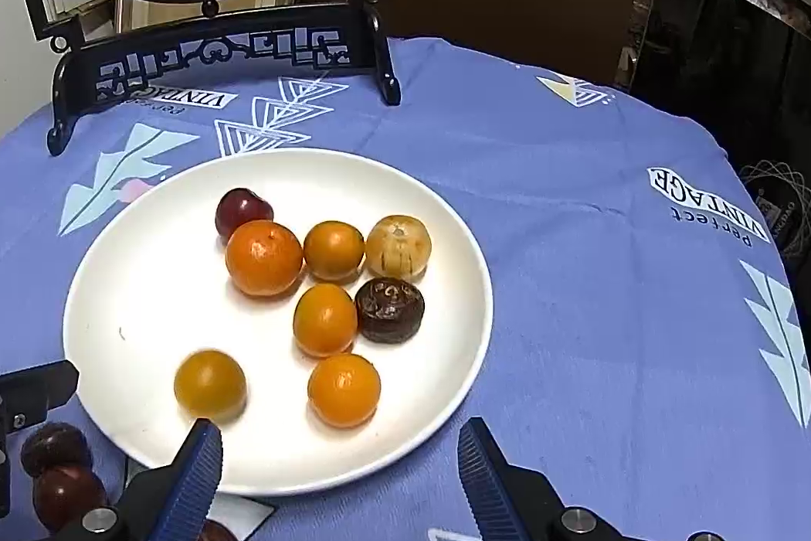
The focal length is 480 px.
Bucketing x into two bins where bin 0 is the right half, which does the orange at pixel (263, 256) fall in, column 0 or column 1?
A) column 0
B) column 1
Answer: B
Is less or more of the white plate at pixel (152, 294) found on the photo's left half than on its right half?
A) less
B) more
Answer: B
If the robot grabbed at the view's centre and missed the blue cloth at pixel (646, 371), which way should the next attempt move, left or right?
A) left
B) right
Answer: B
